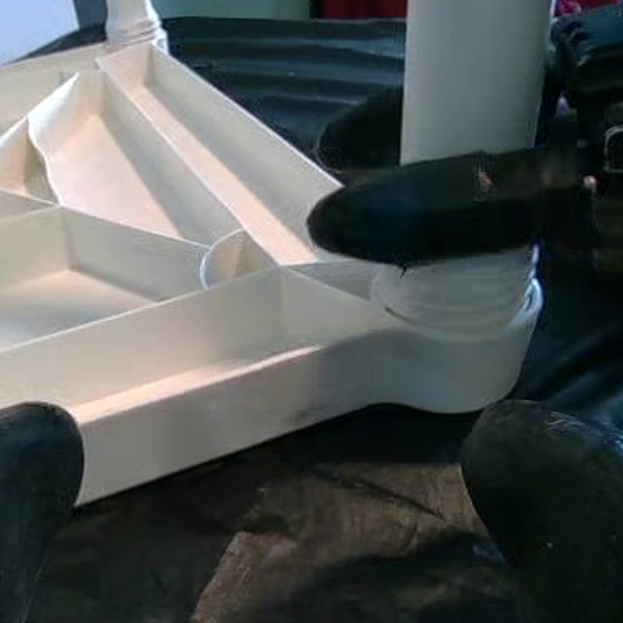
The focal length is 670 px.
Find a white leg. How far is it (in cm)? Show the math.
Position in the image: (135, 23)
Edge pixels: (107, 19), (159, 19)
Apparent span = 159 − 107 = 52 px
True span ≈ 3.4 cm
Depth = focal length × true span / apparent span = 670 × 3.4 / 52 = 43.8 cm
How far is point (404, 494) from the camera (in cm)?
17.8
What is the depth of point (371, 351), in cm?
19.0
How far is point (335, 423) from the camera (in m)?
0.20
